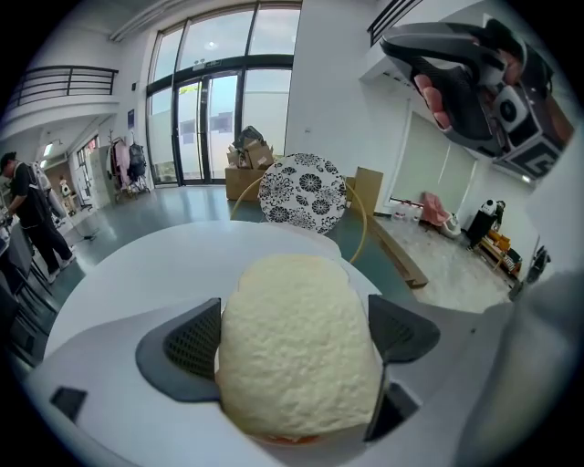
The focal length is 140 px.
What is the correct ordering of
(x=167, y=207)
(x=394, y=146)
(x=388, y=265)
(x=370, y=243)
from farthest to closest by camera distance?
(x=394, y=146) > (x=167, y=207) > (x=370, y=243) > (x=388, y=265)

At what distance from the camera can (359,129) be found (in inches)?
79.19

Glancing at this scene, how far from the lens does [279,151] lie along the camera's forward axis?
2.515 meters

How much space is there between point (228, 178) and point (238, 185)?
0.658ft

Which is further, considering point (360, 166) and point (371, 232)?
point (360, 166)

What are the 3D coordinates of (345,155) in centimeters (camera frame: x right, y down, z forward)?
(96.8, -143.4, 228.7)

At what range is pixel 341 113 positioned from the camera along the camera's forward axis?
188.4 centimetres

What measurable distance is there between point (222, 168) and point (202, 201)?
1074mm

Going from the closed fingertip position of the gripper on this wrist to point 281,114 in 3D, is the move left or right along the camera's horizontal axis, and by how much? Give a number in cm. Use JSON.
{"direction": "left", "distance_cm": 23.3}

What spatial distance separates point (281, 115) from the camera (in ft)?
7.004

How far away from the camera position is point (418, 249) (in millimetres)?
1949

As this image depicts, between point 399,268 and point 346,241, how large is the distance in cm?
68.7

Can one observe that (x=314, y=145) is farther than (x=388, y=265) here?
Yes

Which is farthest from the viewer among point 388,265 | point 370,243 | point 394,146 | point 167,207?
point 394,146

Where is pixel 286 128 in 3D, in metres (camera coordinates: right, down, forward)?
(-0.130, -1.837, 2.085)

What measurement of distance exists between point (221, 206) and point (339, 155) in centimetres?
224.1

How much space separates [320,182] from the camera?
59.2 cm

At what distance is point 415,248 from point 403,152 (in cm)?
193.7

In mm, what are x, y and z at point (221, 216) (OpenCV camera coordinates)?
(-943, -204, 1673)

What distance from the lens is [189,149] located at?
7.733 ft

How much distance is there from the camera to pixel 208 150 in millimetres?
2430

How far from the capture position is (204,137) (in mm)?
2255

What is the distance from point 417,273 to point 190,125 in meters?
4.666

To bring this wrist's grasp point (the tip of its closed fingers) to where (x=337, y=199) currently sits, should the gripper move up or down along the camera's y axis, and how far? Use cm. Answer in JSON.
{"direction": "up", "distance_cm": 19.7}

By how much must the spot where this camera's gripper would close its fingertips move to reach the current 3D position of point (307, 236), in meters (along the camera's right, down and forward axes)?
(0.056, -0.033, 0.490)

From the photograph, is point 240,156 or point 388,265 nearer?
point 388,265

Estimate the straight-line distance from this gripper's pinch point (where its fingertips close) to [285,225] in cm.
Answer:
54.7
